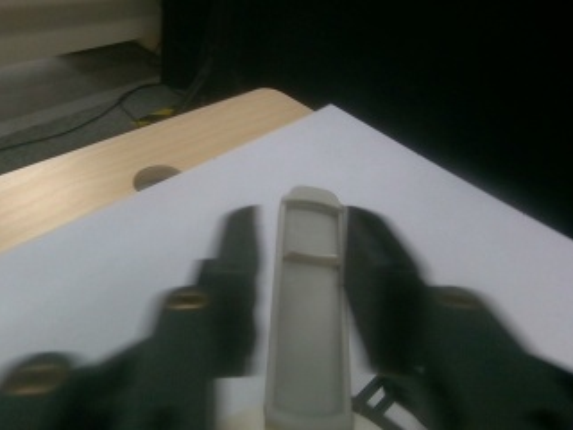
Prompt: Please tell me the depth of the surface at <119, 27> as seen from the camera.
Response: 146.5 centimetres

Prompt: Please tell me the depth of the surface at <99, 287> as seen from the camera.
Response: 25.2 centimetres

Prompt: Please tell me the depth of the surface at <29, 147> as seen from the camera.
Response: 130.3 centimetres

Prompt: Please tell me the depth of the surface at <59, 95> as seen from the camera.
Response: 154.6 centimetres

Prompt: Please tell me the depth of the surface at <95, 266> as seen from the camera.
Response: 26.3 centimetres

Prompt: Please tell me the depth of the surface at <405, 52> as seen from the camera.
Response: 77.5 centimetres

